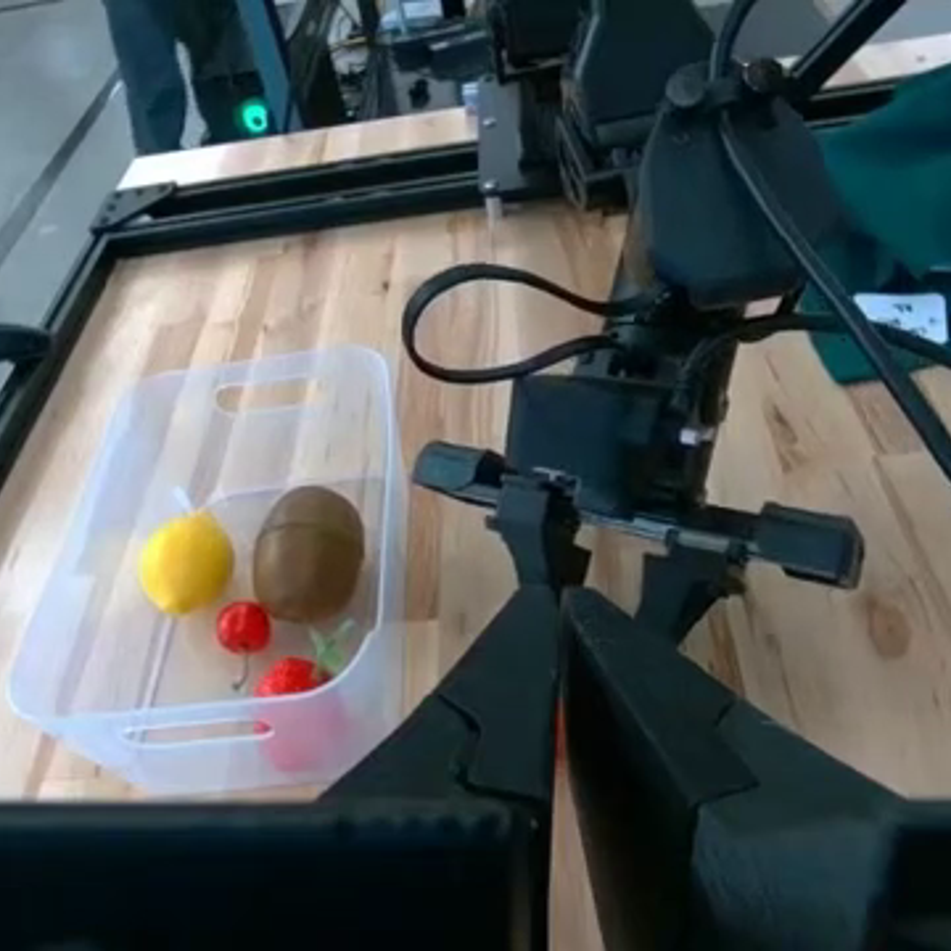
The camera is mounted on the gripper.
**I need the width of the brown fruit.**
5.2 centimeters

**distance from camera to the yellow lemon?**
42.3 centimeters

